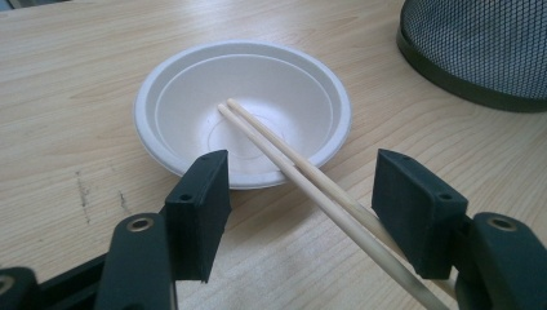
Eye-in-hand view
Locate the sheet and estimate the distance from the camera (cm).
I'd need a view that shows the sheet, and this one doesn't.

the depth at the white paper bowl at 278,83? A rough figure will do.
Its depth is about 21 cm.

Straight-line distance, pixel 23,207 to pixel 194,150? A rough figure will do.
Close to 10 cm.

